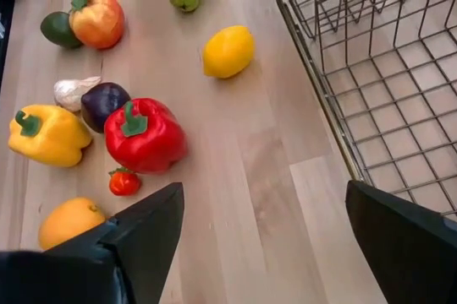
**Which way would you flick the red tomato seen at [126, 182], left or right from the camera's view, to widen its gap to the lemon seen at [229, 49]?**
left

**To drag the lemon away from the red pepper seen at [145, 135], should I pull it rightward in the picture?**
yes

**With y measured upward from the image's bottom edge, which of the red tomato seen at [126, 182] or the lemon comes first when sorting by y ascending?**
the red tomato

